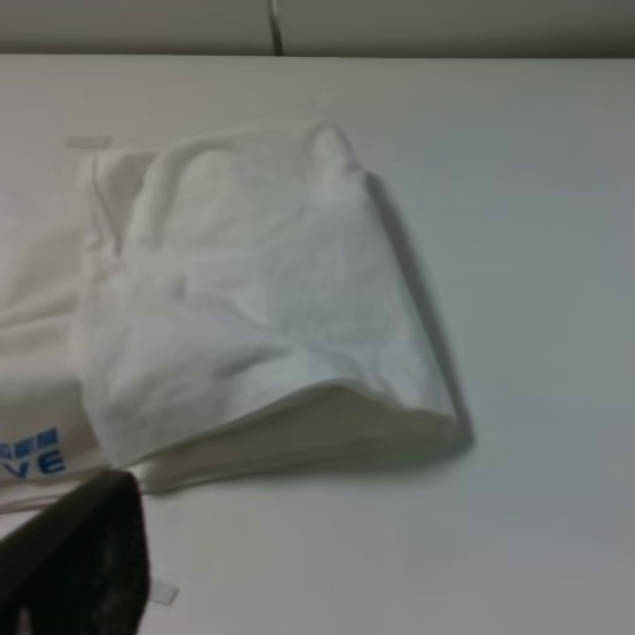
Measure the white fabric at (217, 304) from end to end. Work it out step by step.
True size ≈ 17.9 cm
Edges: (72, 331), (401, 272)
Size in the image = √((401 − 72)² + (331 − 272)²) = 334 px
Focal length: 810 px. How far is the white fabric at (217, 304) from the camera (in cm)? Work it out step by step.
Depth = focal length × true size ÷ size in the image = 810 × 17.9 ÷ 334 = 43.4 cm
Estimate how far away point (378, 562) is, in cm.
38.9
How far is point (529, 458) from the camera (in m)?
0.428
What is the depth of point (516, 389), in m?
0.457
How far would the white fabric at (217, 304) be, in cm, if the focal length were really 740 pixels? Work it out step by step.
Depth = focal length × true size ÷ size in the image = 740 × 17.9 ÷ 334 = 39.7 cm
